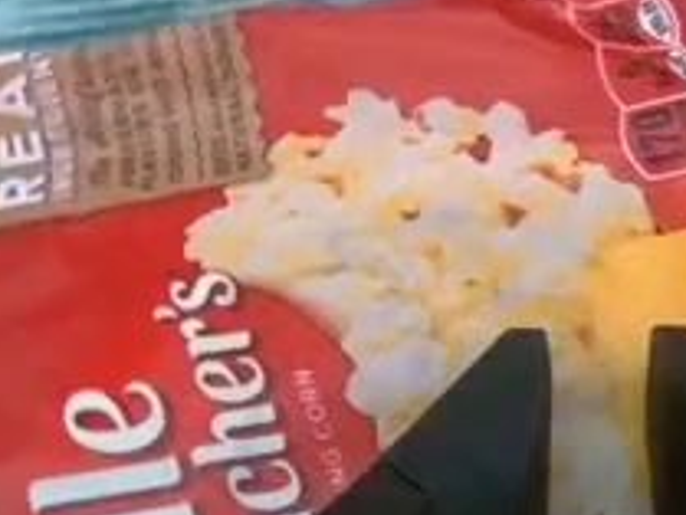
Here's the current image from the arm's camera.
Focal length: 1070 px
Tell me how far into the scene point (155, 359) sits, measured from the camera. Give it in mm. Leave out the unit. 112
Tell me how far into the scene point (520, 309) sits, measured from the camera. Give it in mm. Leave out the unit. 107
Tell me how far into the scene point (247, 257) sits, measured from the camera. Give it in mm. Leave out the unit. 115
Tell me how far into the scene point (677, 454) sits, measured from the camera. Give it in mm. Leave out the unit. 89
Tell me how far into the scene point (267, 421) sits, measured from the camera. Give it in mm. Leave out the unit. 108
